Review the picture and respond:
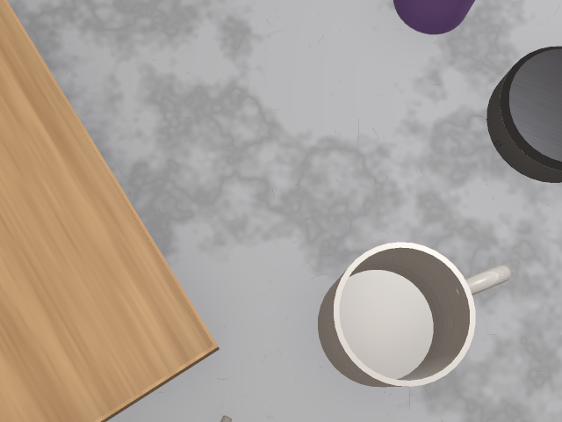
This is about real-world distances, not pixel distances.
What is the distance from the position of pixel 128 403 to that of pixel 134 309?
6.1 cm

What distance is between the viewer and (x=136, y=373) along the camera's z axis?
1.447 feet

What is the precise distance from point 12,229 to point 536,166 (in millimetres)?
332

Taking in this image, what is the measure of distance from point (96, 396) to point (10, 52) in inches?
9.12

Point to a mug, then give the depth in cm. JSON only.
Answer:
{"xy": [401, 316], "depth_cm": 45.7}

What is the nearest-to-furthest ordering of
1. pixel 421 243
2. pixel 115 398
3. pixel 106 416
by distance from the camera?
1. pixel 106 416
2. pixel 115 398
3. pixel 421 243

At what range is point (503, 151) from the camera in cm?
47.9

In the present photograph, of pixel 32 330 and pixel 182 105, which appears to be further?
pixel 182 105

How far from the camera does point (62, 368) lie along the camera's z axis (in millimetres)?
439

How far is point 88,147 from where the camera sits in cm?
47.2

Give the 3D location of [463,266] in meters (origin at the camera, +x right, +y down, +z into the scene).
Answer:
(0.117, 0.036, 0.471)

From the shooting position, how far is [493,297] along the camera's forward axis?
467 mm

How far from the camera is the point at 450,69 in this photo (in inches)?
19.82

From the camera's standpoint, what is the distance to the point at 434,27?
1.622 feet

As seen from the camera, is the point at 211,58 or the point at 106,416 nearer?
the point at 106,416

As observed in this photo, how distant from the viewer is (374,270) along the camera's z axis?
46.3 centimetres

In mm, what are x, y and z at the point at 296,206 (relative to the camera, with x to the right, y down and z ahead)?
(10, -3, 474)

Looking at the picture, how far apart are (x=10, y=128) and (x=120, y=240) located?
103 millimetres
